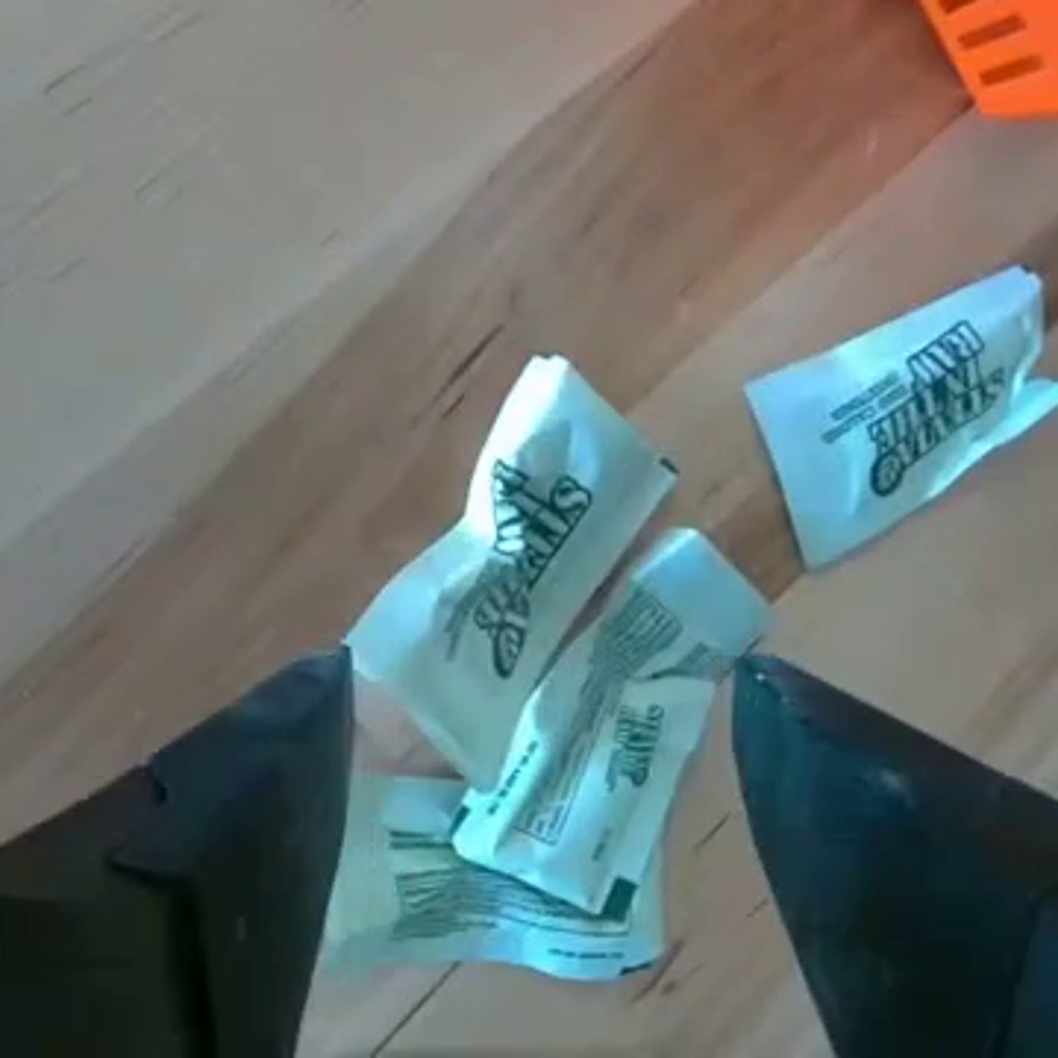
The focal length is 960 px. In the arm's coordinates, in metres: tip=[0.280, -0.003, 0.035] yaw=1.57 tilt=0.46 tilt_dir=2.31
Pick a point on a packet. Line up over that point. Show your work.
Packet: at (886, 412)
Where the gripper would land: (453, 654)
Offset right in the picture ≈ 0.079 m
Offset up in the picture ≈ 0.038 m
Picture right, in the arm's axes = (cos(yaw), sin(yaw)) = (cos(1.57), sin(1.57)) = (0.001, 1.000)
Picture up, in the arm's axes = (-sin(yaw), cos(yaw)) = (-1.000, 0.001)
Move = offset right × picture right + offset up × picture up = 0.079 × (0.001, 1.000) + 0.038 × (-1.000, 0.001) = (-0.038, 0.079) m
New position = tip + move = (0.280, -0.003) + (-0.038, 0.079) = (0.242, 0.076) m
Length of the move = √((-0.038)² + 0.079²) = 0.088 m
Lined up before the move (within 0.02 m)? 0.088 ≥ 0.02, so no
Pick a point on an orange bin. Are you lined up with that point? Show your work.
Orange bin: at (1056, 57)
Where the gripper would land: (453, 654)
Offset right in the picture ≈ 0.090 m
Offset up in the picture ≈ 0.092 m
Picture right, in the arm's axes = (cos(yaw), sin(yaw)) = (cos(1.57), sin(1.57)) = (0.001, 1.000)
Picture up, in the arm's axes = (-sin(yaw), cos(yaw)) = (-1.000, 0.001)
Move = offset right × picture right + offset up × picture up = 0.090 × (0.001, 1.000) + 0.092 × (-1.000, 0.001) = (-0.092, 0.090) m
New position = tip + move = (0.280, -0.003) + (-0.092, 0.090) = (0.188, 0.087) m
Length of the move = √((-0.092)² + 0.090²) = 0.129 m
Lined up (within 0.02 m)? 0.129 ≥ 0.02, so no
